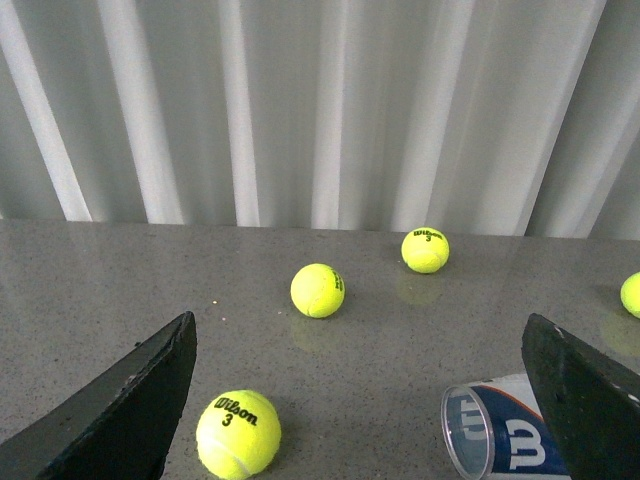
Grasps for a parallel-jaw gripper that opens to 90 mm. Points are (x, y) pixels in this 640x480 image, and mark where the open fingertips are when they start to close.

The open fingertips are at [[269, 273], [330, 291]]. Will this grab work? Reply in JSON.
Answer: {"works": false, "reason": "finger_hits_object"}

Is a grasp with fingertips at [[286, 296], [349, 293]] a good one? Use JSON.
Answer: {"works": true}

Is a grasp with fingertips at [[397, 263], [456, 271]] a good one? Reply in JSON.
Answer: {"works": false, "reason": "misses"}

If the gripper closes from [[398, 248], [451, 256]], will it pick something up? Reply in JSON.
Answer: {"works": true}

